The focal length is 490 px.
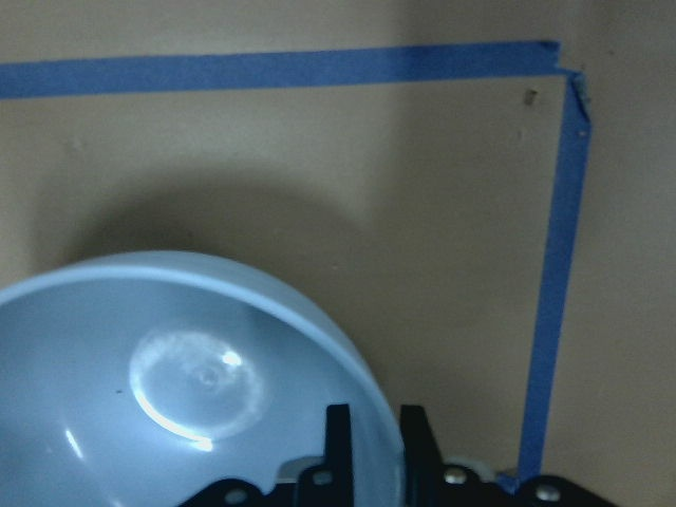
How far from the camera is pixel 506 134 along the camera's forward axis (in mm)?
155

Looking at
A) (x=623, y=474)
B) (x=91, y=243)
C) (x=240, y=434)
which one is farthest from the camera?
(x=623, y=474)

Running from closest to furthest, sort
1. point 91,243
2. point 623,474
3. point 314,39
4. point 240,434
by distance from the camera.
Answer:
point 314,39 → point 91,243 → point 240,434 → point 623,474

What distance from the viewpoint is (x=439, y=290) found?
17.4cm

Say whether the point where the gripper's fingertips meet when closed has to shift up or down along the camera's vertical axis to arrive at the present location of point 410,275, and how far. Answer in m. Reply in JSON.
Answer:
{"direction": "up", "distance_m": 0.051}

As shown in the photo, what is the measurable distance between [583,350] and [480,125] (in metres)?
0.096

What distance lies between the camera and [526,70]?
148mm

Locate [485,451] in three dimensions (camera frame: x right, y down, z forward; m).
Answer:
(0.059, 0.082, 0.202)

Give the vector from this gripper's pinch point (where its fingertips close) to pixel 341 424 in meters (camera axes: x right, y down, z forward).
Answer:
(-0.012, -0.008, -0.017)

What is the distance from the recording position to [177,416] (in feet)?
0.599

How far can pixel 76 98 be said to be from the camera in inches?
5.86

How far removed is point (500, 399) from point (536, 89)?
0.116 m

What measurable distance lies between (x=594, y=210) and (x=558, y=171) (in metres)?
0.020

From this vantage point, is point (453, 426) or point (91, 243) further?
point (453, 426)

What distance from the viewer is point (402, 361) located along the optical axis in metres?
0.185

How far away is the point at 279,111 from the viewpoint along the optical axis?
0.497 feet

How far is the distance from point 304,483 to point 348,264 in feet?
0.253

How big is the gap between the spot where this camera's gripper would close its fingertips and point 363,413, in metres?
0.007

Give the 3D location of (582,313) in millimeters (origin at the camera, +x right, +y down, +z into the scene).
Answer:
(88, 22, 179)

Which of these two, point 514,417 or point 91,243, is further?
point 514,417

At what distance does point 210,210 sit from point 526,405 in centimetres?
14.2

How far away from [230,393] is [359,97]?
0.374 ft

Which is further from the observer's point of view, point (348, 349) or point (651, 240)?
point (651, 240)

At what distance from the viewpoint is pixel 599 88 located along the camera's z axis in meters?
0.151

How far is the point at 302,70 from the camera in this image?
14.7 centimetres

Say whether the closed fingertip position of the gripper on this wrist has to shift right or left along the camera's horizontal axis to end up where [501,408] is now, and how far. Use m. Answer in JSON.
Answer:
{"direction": "right", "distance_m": 0.051}

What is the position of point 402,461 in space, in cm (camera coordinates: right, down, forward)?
(1.7, 5.8, 13.7)
